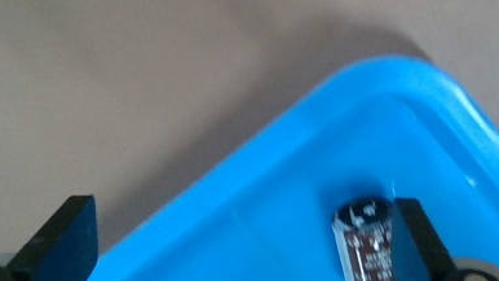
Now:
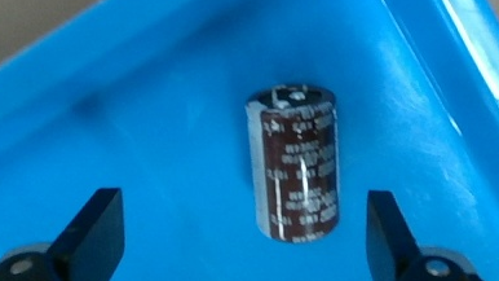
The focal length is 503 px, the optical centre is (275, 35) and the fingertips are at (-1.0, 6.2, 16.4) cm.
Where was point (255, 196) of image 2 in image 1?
out of view
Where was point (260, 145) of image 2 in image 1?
[346, 255]
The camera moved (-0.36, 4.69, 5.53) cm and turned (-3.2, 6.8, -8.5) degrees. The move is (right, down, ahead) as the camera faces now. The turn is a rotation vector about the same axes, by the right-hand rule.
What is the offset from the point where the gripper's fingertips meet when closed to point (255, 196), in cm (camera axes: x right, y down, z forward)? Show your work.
In image 1: out of view, so can't triangulate
Estimated depth ≈ 17.1 cm
Right of the camera = (x − centre x) × depth / focal length = (255 − 275) × 17.1 / 503 = -0.7 cm
Down from the camera = (y − centre y) × depth / focal length = (196 − 35) × 17.1 / 503 = 5.5 cm
Offset = (right, down, depth) − fingertips = (-0.7, 5.5, 17.1) − (-1.0, 6.2, 16.4) = (0.3, -0.7, 0.7) cm
Would closing now pinch that exact spot? maybe
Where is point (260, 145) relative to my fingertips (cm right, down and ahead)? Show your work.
In image 1: (346, 255)
Lens distortion: small
With the camera's turn undone = (346, 255) rotated by (3.2, -6.8, 8.5) degrees = (255, 225)
Parallax in y = 225 − 145 = 80 px
Pixels from centre = 225 − 35 = 190 px
Depth = (focal length × move down − pixels from centre × move ahead) / parallax = (503 × 4.69 − 190 × 5.53) / 80 = (2359.07 − 1050.7) / 80 = 1308.37 / 80 = 16.4 cm
Right of the camera = (x − centre x) × depth / focal length = (260 − 275) × 16.4 / 503 = -0.5 cm
Down from the camera = (y − centre y) × depth / focal length = (145 − 35) × 16.4 / 503 = 3.6 cm
Offset = (right, down, depth) − fingertips = (-0.5, 3.6, 16.4) − (-1.0, 6.2, 16.4) = (0.5, -2.6, 0.0) cm
Would closing now pinch that exact spot? no
